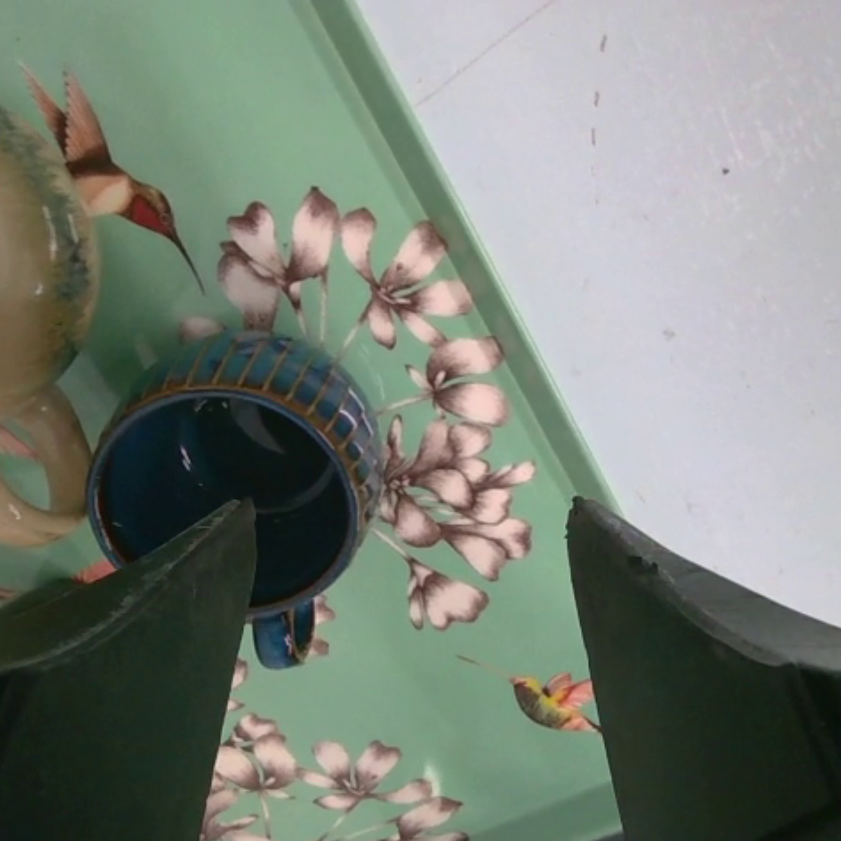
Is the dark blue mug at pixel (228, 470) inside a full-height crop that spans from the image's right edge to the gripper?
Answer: No.
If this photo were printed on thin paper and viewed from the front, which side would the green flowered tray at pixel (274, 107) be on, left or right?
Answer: Left.
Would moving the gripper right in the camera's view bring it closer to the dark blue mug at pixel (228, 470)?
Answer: No.
